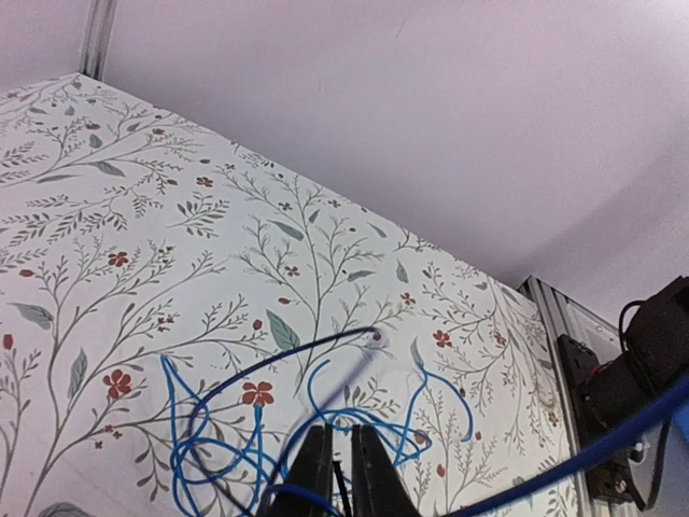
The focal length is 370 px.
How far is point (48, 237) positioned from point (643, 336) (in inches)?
18.00

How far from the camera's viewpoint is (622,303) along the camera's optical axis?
0.451 m

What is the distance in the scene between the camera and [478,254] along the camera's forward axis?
0.462 metres

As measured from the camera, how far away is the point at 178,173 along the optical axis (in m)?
0.308

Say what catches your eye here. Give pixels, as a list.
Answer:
- blue cable (215, 443)

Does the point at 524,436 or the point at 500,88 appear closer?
the point at 524,436

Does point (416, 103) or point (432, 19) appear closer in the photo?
point (432, 19)

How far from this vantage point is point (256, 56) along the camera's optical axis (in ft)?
1.299

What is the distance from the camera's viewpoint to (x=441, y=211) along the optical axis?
0.443 meters

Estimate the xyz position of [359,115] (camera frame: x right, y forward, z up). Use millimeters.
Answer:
(21, 408, 160)

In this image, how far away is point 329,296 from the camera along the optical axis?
27.2 centimetres

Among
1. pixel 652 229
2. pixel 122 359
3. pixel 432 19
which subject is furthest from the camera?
pixel 652 229

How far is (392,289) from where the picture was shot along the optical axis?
1.019 feet

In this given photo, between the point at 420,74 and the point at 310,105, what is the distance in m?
0.134

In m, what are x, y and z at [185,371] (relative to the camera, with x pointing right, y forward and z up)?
(-0.083, 0.178, -0.063)

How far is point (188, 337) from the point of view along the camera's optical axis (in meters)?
0.194

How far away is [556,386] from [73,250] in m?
0.419

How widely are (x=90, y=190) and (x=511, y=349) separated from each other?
39.6 centimetres
